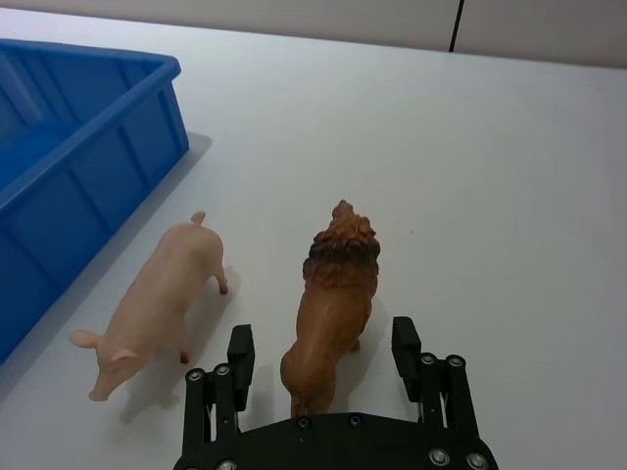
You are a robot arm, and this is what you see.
point (264, 281) camera range: 23 cm
point (289, 372) vs point (486, 417) nearer: point (289, 372)
point (36, 144) depth (from camera): 33 cm
depth reading for point (140, 76): 29 cm
depth of point (564, 355): 19 cm
point (465, 345) depth: 20 cm
